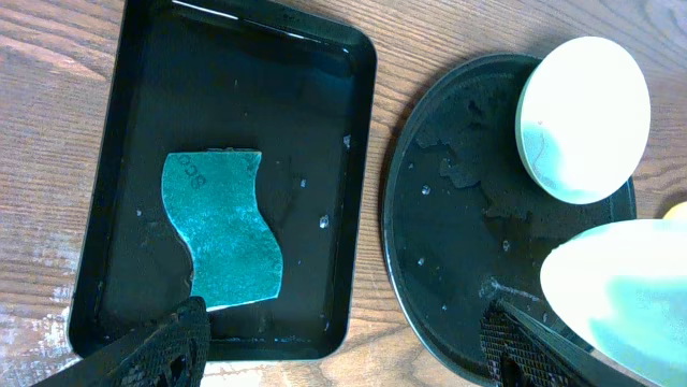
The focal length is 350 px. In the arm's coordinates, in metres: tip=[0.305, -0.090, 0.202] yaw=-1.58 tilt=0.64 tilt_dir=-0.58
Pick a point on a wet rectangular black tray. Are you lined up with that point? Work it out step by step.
Wet rectangular black tray: pixel (244, 74)
Where the gripper would land if lowered straight down: (250, 251)
Error right in the image: about -0.010 m
Error up in the image: about 0.147 m
Image right, in the arm's axes = (cos(yaw), sin(yaw)) = (cos(-1.58), sin(-1.58)) = (-0.009, -1.000)
Image up, in the arm's axes = (-sin(yaw), cos(yaw)) = (1.000, -0.009)
Move = error right * image right + error up * image up = -0.010 * (-0.009, -1.000) + 0.147 * (1.000, -0.009) = (0.147, 0.009) m
Goal = tip + move = (0.305, -0.090) + (0.147, 0.009) = (0.452, -0.081) m
Length of the move = sqrt(0.147^2 + 0.009^2) = 0.147 m
Lined up (within 0.02 m)? 0.147 >= 0.02, so no
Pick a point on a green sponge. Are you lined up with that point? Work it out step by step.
Green sponge: pixel (208, 177)
Where the gripper would land if lowered straight down: (250, 251)
Error right in the image: about -0.034 m
Error up in the image: about 0.059 m
Image right, in the arm's axes = (cos(yaw), sin(yaw)) = (cos(-1.58), sin(-1.58)) = (-0.009, -1.000)
Image up, in the arm's axes = (-sin(yaw), cos(yaw)) = (1.000, -0.009)
Move = error right * image right + error up * image up = -0.034 * (-0.009, -1.000) + 0.059 * (1.000, -0.009) = (0.059, 0.033) m
Goal = tip + move = (0.305, -0.090) + (0.059, 0.033) = (0.364, -0.057) m
Length of the move = sqrt(0.059^2 + 0.033^2) = 0.068 m
Lined up (within 0.02 m)? 0.068 >= 0.02, so no
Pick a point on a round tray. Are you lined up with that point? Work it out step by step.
Round tray: pixel (476, 225)
Where the gripper would land if lowered straight down: (250, 251)
Error right in the image: about 0.230 m
Error up in the image: about 0.023 m
Image right, in the arm's axes = (cos(yaw), sin(yaw)) = (cos(-1.58), sin(-1.58)) = (-0.009, -1.000)
Image up, in the arm's axes = (-sin(yaw), cos(yaw)) = (1.000, -0.009)
Move = error right * image right + error up * image up = 0.230 * (-0.009, -1.000) + 0.023 * (1.000, -0.009) = (0.021, -0.230) m
Goal = tip + move = (0.305, -0.090) + (0.021, -0.230) = (0.326, -0.320) m
Length of the move = sqrt(0.021^2 + (-0.230)^2) = 0.231 m
Lined up (within 0.02 m)? 0.231 >= 0.02, so no
